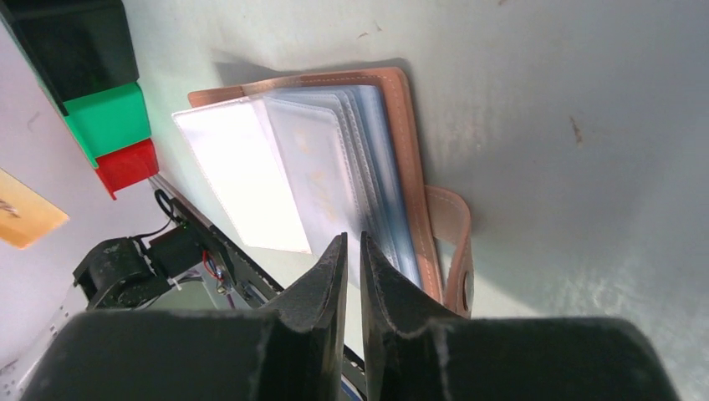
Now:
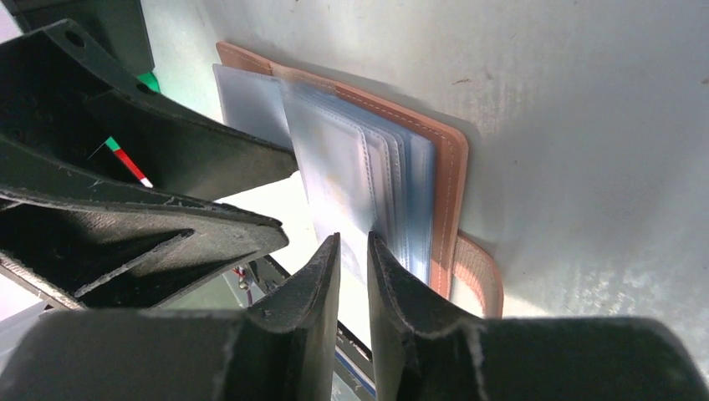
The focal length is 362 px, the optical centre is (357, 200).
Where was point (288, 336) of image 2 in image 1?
on the gripper
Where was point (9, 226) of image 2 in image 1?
out of view
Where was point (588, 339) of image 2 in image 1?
on the gripper
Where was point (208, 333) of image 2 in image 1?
on the gripper
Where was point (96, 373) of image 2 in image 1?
on the gripper
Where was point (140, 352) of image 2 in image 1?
on the gripper
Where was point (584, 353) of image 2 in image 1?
on the gripper
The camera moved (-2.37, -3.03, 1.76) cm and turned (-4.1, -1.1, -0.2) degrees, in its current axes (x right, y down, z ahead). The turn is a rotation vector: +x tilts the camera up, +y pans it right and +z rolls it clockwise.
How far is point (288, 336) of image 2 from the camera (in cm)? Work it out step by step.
Match in image 1: it moves with the camera, so can't triangulate
Estimated depth ≈ 4.2 cm
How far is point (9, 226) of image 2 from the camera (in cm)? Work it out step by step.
Match in image 1: out of view, so can't triangulate
Estimated depth ≈ 11.9 cm
